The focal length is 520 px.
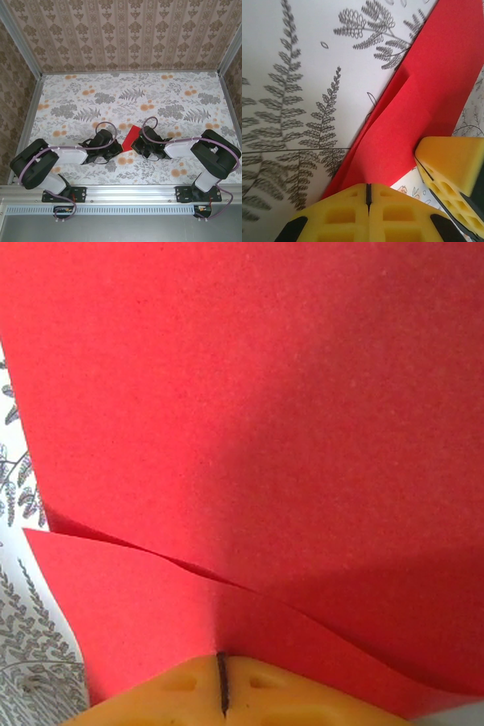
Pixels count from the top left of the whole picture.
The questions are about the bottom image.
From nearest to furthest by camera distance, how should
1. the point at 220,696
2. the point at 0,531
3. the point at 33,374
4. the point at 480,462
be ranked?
the point at 480,462, the point at 220,696, the point at 33,374, the point at 0,531

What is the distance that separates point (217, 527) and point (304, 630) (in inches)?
0.80

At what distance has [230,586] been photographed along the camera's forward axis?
0.08 m

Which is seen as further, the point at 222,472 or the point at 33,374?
the point at 33,374

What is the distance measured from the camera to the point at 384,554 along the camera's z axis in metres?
0.06

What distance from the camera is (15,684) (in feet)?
0.63

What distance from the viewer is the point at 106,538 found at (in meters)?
0.10

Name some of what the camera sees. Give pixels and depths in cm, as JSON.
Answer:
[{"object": "paper", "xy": [282, 405], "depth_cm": 6.4}]

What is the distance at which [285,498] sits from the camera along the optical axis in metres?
0.07

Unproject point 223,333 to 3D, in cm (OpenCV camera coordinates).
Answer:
(-0.2, -1.9, 6.6)

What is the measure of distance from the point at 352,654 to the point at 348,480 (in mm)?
26

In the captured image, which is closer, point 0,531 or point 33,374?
point 33,374

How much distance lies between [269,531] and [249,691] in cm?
2.4

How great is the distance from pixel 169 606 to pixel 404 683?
0.04 meters

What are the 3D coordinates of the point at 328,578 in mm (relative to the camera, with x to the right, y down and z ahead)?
(12, 13, 70)

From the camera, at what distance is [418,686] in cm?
6.7

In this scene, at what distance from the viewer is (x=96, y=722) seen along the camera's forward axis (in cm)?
6.6

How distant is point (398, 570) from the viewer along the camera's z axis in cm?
6.3
